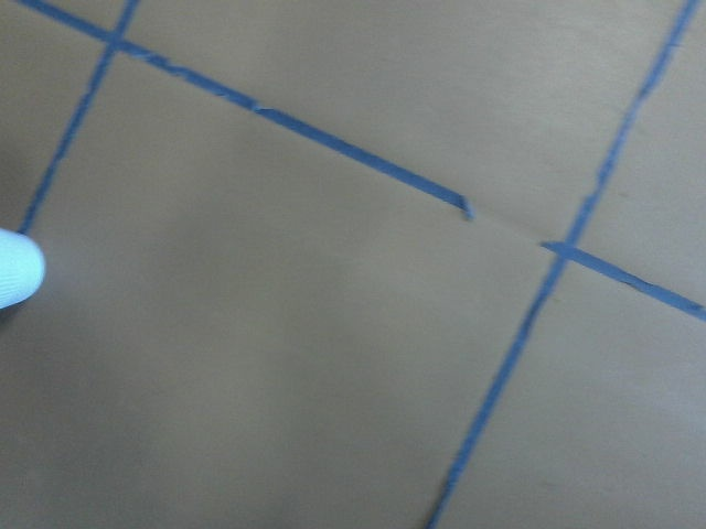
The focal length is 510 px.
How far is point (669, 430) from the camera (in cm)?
39.5
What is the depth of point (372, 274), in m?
0.40
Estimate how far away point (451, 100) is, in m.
0.40
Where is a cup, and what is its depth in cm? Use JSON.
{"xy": [14, 271], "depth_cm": 36.8}
